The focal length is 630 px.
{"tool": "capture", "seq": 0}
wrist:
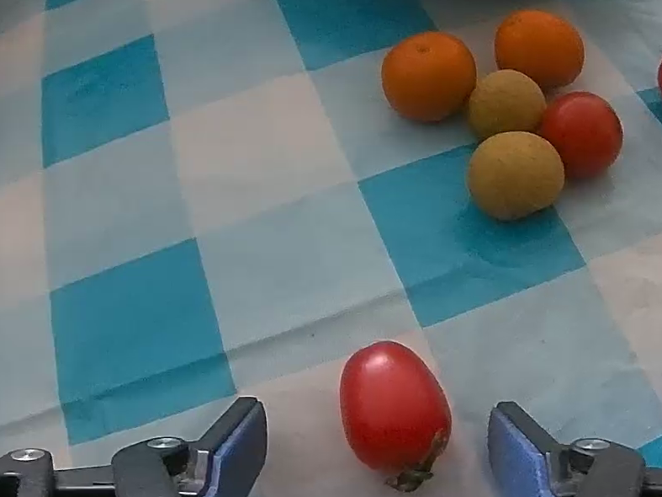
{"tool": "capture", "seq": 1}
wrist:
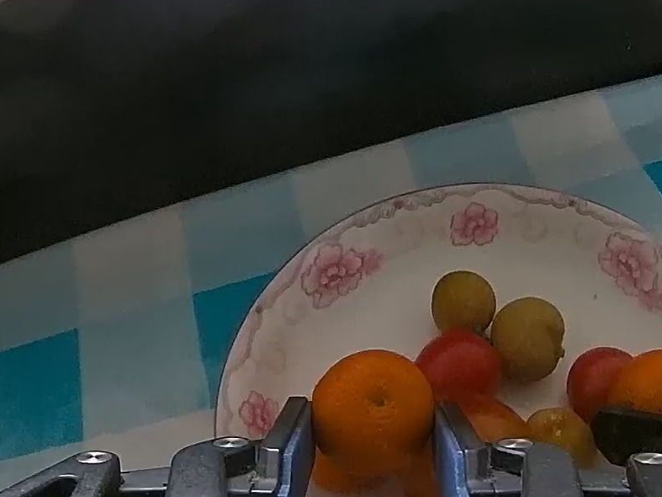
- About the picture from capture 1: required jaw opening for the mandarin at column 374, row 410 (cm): 3.0
